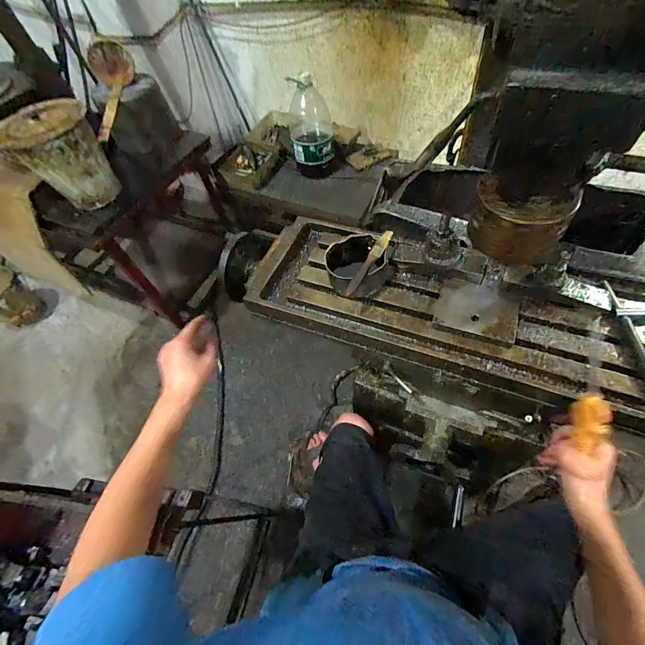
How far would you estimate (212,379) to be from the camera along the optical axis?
1.511 meters

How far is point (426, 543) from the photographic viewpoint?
560mm

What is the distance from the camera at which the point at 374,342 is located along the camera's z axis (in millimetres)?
606

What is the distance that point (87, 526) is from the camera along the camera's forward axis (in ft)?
1.250

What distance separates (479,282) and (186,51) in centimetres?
191.8

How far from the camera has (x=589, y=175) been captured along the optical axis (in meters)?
0.364

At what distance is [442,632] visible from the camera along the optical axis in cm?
29.9

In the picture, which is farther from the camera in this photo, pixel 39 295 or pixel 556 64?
pixel 39 295

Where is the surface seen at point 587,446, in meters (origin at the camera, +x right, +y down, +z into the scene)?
(0.326, 0.153, 0.395)

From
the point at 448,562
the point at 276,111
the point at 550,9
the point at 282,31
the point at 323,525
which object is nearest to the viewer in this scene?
the point at 550,9

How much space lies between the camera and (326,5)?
137.6cm

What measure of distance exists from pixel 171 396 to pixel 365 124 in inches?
66.42

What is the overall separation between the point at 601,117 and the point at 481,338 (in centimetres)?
30.9

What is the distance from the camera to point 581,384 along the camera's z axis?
48.3 cm

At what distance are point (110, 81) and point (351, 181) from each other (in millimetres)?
943

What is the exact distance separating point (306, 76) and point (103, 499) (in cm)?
140.8

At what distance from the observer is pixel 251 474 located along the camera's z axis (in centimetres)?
135.2

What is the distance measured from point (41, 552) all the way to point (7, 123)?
1.226m

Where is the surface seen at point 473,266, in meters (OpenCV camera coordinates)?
(0.262, -0.094, 0.571)

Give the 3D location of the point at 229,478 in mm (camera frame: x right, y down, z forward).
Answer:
(-348, 605, 1355)

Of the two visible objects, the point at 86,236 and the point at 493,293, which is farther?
the point at 86,236

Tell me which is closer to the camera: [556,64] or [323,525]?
[556,64]

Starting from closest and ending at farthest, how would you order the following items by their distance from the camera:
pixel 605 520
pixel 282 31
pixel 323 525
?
pixel 605 520 < pixel 323 525 < pixel 282 31
